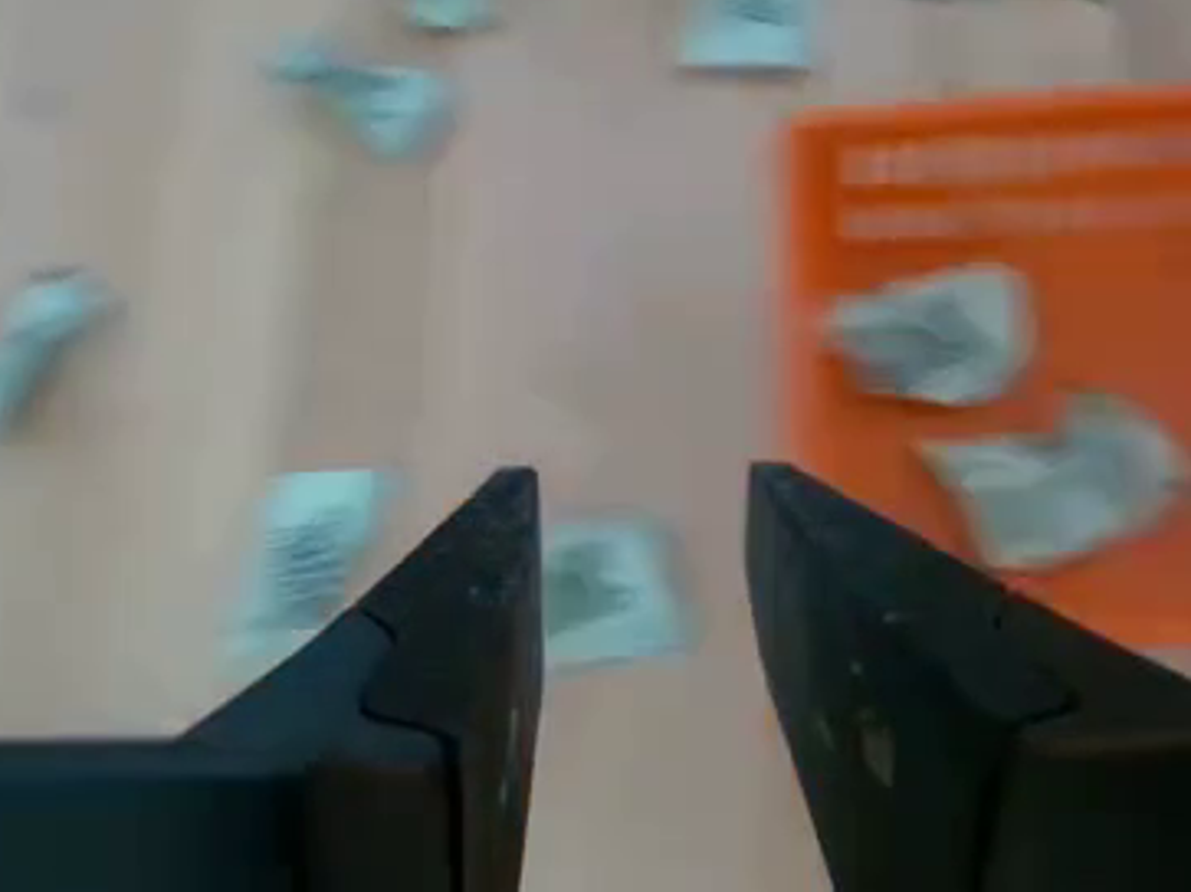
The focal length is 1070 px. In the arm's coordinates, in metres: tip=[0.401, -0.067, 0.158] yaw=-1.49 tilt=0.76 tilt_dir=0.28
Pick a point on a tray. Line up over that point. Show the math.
Tray: pixel (1186, 336)
Where the gripper would land: (708, 644)
Error right in the image ≈ 0.119 m
Error up in the image ≈ 0.067 m
Image right, in the arm's axes = (cos(yaw), sin(yaw)) = (cos(-1.49), sin(-1.49)) = (0.081, -0.997)
Image up, in the arm's axes = (-sin(yaw), cos(yaw)) = (0.997, 0.081)
Move = error right · image right + error up · image up = 0.119 · (0.081, -0.997) + 0.067 · (0.997, 0.081) = (0.076, -0.113) m
New position = tip + move = (0.401, -0.067) + (0.076, -0.113) = (0.477, -0.180) m
Distance to move = √(0.076² + (-0.113)²) = 0.136 m
Lined up before moving (within 0.02 m)? 0.136 ≥ 0.02, so no
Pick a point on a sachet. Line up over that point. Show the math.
Sachet: pixel (605, 595)
Where the gripper would land: (708, 644)
Error right in the image ≈ -0.024 m
Error up in the image ≈ 0.011 m
Image right, in the arm's axes = (cos(yaw), sin(yaw)) = (cos(-1.49), sin(-1.49)) = (0.081, -0.997)
Image up, in the arm's axes = (-sin(yaw), cos(yaw)) = (0.997, 0.081)
Move = error right · image right + error up · image up = -0.024 · (0.081, -0.997) + 0.011 · (0.997, 0.081) = (0.009, 0.025) m
New position = tip + move = (0.401, -0.067) + (0.009, 0.025) = (0.410, -0.042) m
Distance to move = √(0.009² + 0.025²) = 0.027 m
Lined up before moving (within 0.02 m)? 0.027 ≥ 0.02, so no
